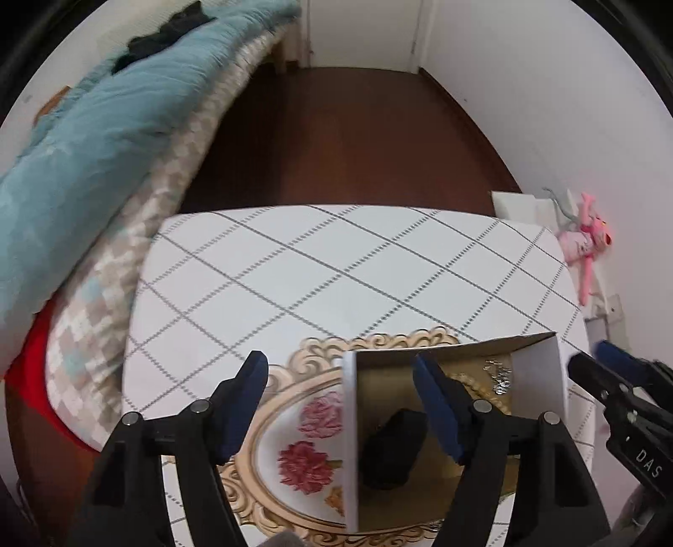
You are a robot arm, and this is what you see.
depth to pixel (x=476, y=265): 0.255 m.
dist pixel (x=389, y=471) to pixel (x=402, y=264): 0.187 m.
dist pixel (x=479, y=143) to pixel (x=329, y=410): 1.410 m.
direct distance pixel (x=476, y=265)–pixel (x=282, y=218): 0.218 m.
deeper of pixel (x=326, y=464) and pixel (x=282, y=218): Pixel (x=282, y=218).
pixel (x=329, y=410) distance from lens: 0.194 m.
